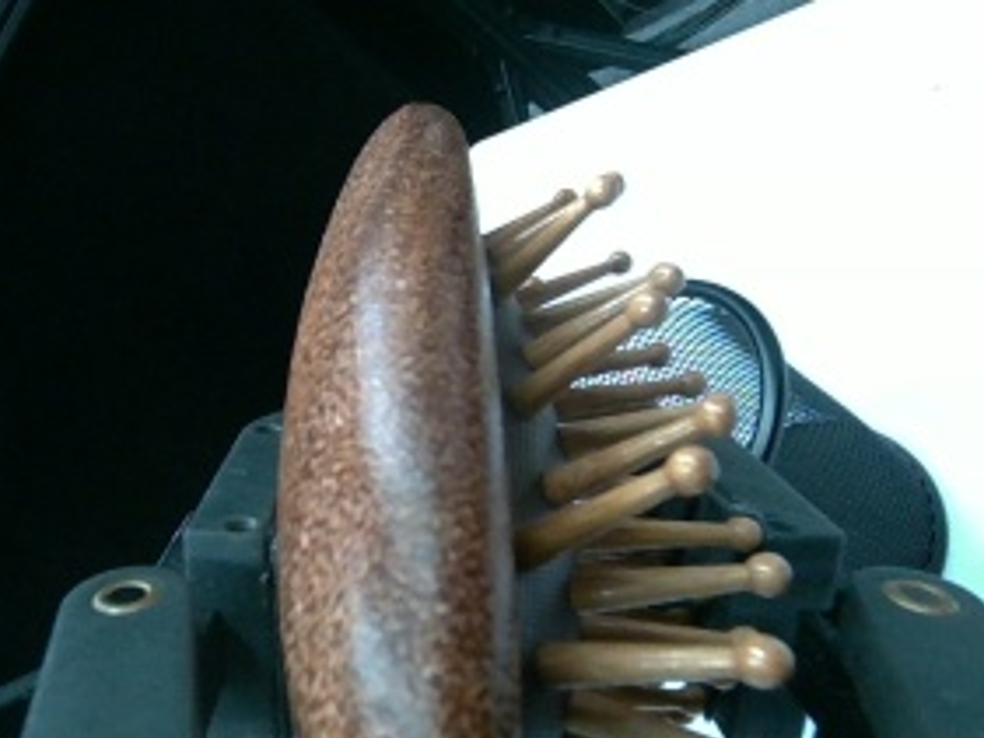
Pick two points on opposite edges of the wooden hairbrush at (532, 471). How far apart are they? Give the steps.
Physical span ~ 4.0 cm
Edge pixels: (282, 480), (716, 465)
Span in pixels = sqrt((716 - 282)**2 + (480 - 465)**2) = 434 px
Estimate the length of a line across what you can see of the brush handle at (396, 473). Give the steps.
Physical span ~ 1.9 cm
Edge pixels: (283, 481), (503, 467)
Span in pixels = sqrt((503 - 283)**2 + (481 - 467)**2) = 220 px
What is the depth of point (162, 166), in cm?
125.2
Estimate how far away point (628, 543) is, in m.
0.078
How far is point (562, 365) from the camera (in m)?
0.081
